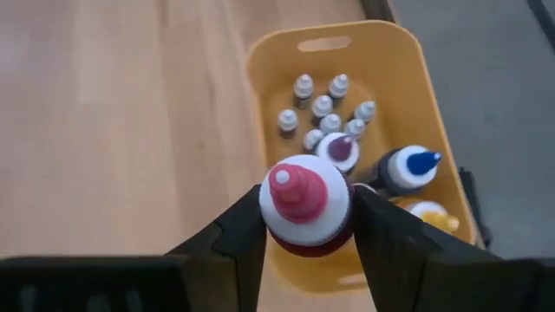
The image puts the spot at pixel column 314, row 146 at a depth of 24.4 centimeters.
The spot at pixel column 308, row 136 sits 24.9 centimeters from the camera.
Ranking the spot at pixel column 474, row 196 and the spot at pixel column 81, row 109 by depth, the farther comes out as the spot at pixel column 474, row 196.
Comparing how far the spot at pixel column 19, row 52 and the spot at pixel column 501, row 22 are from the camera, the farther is the spot at pixel column 501, row 22.
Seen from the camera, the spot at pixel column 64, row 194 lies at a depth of 27.8 centimeters.
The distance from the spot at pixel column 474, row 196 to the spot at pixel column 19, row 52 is 84.5 centimeters.
